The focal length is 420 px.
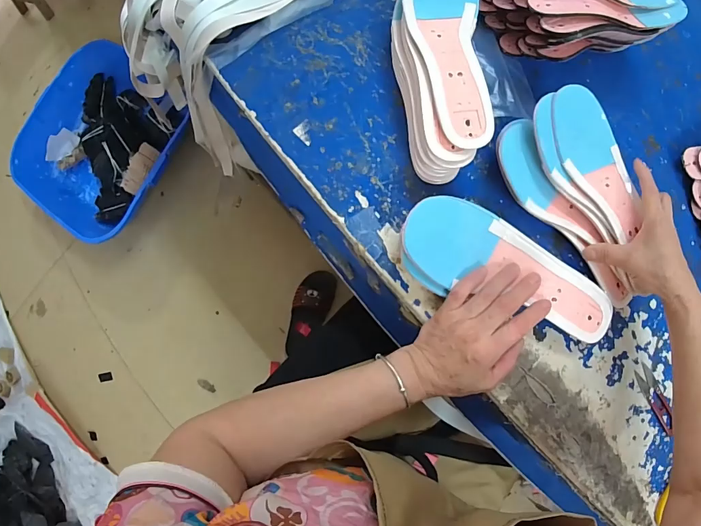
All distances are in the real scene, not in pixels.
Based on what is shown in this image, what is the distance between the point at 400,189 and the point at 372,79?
0.453 feet

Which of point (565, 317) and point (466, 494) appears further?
point (466, 494)

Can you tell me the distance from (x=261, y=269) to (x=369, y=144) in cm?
72.1

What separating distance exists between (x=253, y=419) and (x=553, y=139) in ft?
1.235

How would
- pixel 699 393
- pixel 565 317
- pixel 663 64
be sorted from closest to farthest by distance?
pixel 699 393
pixel 565 317
pixel 663 64

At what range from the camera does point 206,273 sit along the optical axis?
110.0 centimetres

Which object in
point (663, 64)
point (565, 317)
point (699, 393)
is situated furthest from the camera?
point (663, 64)

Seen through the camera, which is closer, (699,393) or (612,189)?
(699,393)

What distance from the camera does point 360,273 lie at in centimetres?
48.5

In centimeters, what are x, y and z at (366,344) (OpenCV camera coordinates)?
(3.5, 18.9, 96.1)

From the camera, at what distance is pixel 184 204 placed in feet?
3.653

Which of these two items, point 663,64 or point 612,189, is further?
point 663,64

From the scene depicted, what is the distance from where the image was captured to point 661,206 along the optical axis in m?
0.335

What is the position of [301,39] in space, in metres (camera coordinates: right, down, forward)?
(-0.071, -0.270, 0.456)

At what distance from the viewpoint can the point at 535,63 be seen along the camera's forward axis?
18.02 inches

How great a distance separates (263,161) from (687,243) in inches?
22.91

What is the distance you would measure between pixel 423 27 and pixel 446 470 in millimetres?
543

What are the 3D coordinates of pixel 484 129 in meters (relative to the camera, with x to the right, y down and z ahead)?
(0.120, -0.124, 0.354)

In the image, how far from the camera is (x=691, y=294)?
29.0 centimetres

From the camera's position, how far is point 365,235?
419mm

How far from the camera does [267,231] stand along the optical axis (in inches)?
43.85

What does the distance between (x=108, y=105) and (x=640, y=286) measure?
1.383 m

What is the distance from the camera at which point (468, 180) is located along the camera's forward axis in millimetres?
429
